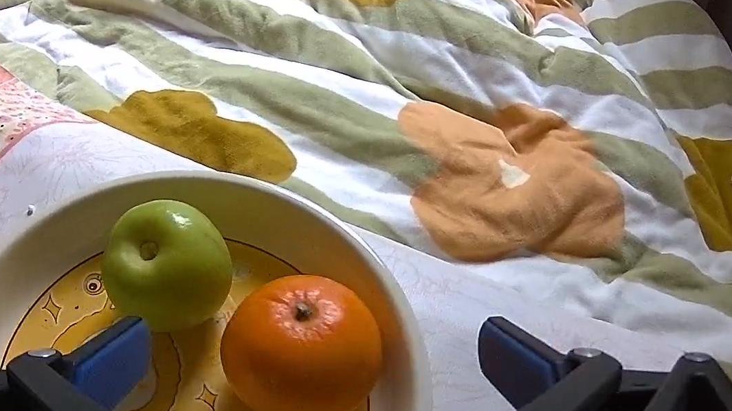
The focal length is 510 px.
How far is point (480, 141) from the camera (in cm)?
55.4
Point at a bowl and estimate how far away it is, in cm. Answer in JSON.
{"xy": [400, 314], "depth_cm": 19.0}
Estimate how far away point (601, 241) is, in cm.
47.2
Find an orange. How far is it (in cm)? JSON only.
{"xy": [302, 350], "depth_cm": 16.4}
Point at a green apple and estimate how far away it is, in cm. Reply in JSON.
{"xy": [166, 264], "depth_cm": 18.3}
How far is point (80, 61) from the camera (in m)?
0.68
